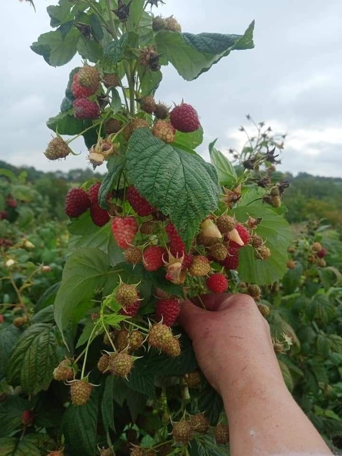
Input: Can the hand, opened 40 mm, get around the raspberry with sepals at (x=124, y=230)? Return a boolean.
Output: true
